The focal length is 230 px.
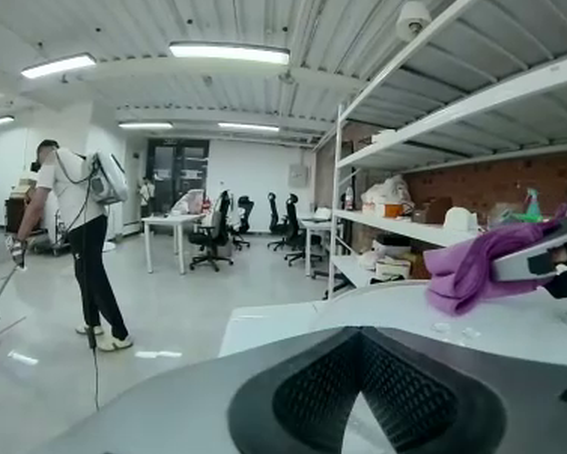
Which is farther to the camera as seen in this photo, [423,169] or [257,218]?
[257,218]

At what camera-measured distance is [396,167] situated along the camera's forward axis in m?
1.77

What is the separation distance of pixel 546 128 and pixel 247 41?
300.1 cm

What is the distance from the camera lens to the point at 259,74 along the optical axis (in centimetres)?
291.7

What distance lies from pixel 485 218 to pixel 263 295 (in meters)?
2.40

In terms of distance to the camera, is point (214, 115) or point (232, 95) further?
point (214, 115)

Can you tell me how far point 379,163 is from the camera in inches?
63.19

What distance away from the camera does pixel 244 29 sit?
6.891 ft

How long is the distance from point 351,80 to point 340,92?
2.162ft

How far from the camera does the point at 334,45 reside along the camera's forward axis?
2214mm

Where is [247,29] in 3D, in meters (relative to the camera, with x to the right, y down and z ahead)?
(-0.542, -2.131, 2.095)

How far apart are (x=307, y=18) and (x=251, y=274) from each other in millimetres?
3295

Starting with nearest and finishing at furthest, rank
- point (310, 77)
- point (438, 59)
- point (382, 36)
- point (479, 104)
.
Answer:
1. point (479, 104)
2. point (438, 59)
3. point (382, 36)
4. point (310, 77)

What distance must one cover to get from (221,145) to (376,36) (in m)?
4.54

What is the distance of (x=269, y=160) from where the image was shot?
18.720ft

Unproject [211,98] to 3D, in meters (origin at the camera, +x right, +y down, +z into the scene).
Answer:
(-1.504, -2.428, 4.177)

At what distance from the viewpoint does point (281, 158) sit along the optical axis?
18.706 feet

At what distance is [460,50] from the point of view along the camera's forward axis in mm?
653

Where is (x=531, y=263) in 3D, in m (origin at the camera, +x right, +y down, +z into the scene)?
(0.214, 0.037, 0.122)

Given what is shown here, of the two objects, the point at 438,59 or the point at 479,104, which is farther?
the point at 438,59

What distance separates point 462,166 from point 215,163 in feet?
18.10

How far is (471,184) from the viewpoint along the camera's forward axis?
3.519 ft

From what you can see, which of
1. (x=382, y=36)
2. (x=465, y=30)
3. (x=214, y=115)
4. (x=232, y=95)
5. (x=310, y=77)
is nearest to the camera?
(x=465, y=30)
